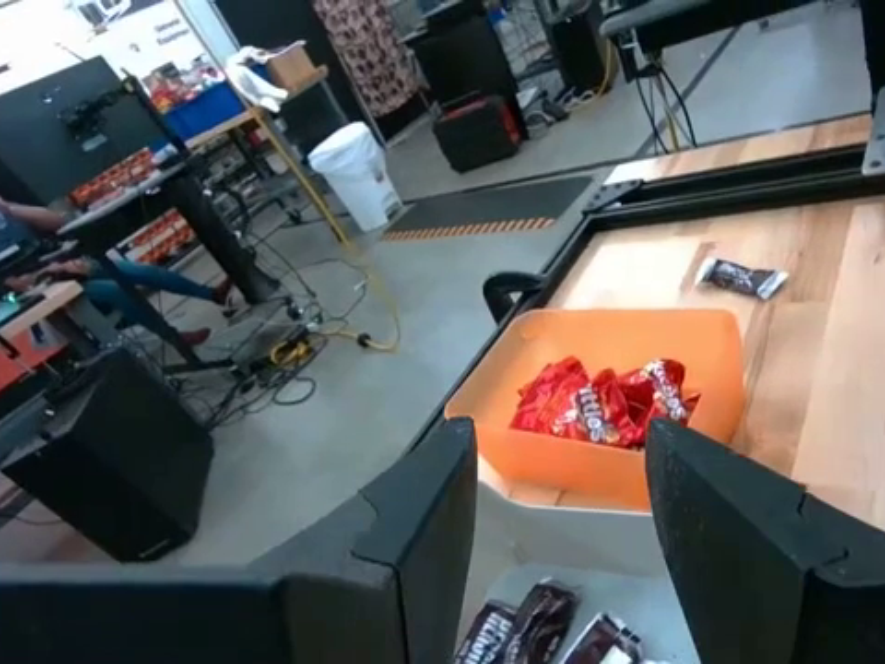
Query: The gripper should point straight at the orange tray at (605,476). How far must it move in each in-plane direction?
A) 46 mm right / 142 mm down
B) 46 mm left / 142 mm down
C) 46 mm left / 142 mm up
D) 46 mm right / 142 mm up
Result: A) 46 mm right / 142 mm down
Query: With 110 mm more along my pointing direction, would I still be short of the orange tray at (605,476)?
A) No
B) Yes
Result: B) Yes
